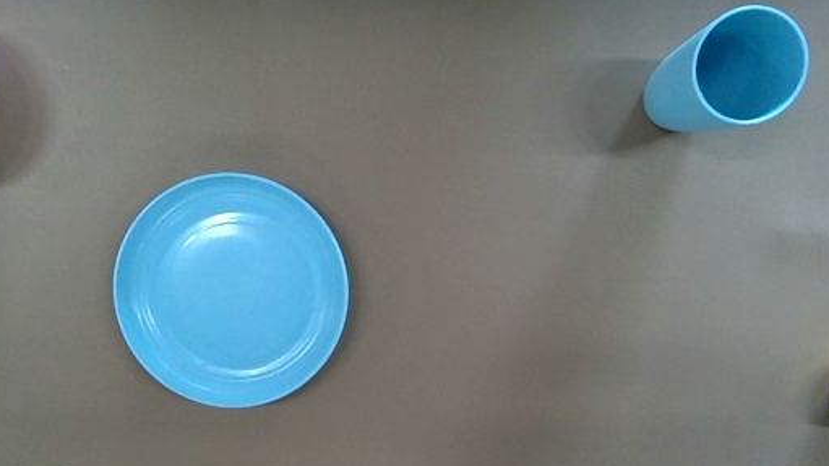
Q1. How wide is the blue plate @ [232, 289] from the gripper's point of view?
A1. Approx. 201 mm

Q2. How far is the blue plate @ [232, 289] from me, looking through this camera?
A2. Approx. 549 mm

